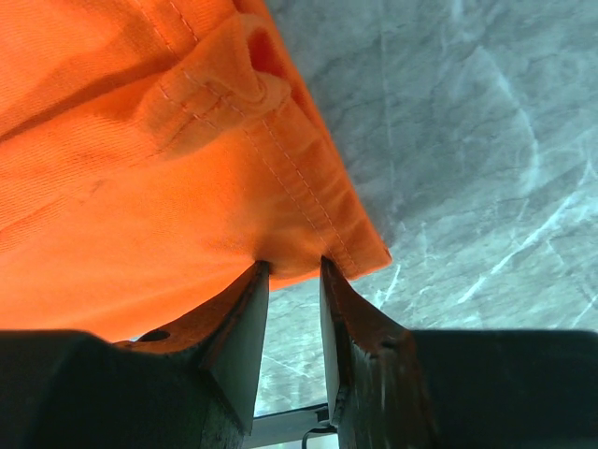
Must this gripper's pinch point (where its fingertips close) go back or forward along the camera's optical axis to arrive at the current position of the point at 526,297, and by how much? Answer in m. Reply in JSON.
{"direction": "forward", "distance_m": 0.047}

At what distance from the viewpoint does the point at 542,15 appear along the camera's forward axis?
0.083m

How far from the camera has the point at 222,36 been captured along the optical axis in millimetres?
68

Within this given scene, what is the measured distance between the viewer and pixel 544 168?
0.397ft

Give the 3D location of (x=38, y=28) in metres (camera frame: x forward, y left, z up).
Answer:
(0.074, 0.055, 0.040)

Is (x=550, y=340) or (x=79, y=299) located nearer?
(x=550, y=340)

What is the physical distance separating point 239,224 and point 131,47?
0.202 ft

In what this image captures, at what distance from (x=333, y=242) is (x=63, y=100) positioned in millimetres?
91

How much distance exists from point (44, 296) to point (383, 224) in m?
0.135

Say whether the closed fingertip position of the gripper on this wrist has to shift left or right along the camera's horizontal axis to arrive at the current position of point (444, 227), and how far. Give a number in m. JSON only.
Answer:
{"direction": "right", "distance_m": 0.059}

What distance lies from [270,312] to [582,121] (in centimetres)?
14.8

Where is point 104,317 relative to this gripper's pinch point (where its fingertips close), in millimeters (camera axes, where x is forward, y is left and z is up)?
(12, 85, -24)

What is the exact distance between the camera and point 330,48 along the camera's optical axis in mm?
85

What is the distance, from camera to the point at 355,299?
3.96 inches

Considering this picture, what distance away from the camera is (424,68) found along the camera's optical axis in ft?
0.298

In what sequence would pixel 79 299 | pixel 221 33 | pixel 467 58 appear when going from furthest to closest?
pixel 79 299, pixel 467 58, pixel 221 33

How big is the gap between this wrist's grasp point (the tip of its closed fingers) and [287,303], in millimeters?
37

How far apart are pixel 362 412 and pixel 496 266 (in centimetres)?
13.5

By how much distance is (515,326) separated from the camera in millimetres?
228

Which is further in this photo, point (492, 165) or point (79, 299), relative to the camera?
point (79, 299)

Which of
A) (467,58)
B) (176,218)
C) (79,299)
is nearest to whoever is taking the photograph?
(467,58)

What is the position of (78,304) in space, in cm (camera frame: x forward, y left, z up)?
(15.0, 9.4, -3.4)

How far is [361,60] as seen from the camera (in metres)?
0.088

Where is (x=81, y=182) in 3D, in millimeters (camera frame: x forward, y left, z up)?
(81, 50, 9)

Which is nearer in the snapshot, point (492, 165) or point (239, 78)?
point (239, 78)

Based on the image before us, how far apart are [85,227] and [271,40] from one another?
8.3cm

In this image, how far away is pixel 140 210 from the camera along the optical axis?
4.42 inches
